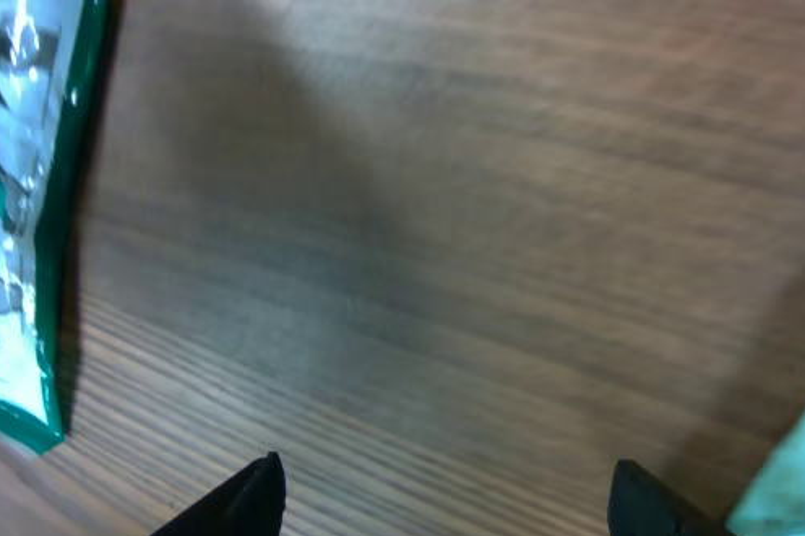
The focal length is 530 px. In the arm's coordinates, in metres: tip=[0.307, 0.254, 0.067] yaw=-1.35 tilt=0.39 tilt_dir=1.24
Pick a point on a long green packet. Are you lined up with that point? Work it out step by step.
Long green packet: at (17, 47)
Going straight down, the gripper lands at: (529, 348)
Offset right in the picture ≈ -0.194 m
Offset up in the picture ≈ 0.099 m
Picture right, in the arm's axes = (cos(yaw), sin(yaw)) = (cos(-1.35), sin(-1.35)) = (0.219, -0.976)
Picture up, in the arm's axes = (-sin(yaw), cos(yaw)) = (0.976, 0.219)
Move = offset right × picture right + offset up × picture up = -0.194 × (0.219, -0.976) + 0.099 × (0.976, 0.219) = (0.054, 0.211) m
Goal = tip + move = (0.307, 0.254) + (0.054, 0.211) = (0.361, 0.465) m
Length of the move = √(0.054² + 0.211²) = 0.218 m
Lined up (within 0.02 m)? 0.218 ≥ 0.02, so no
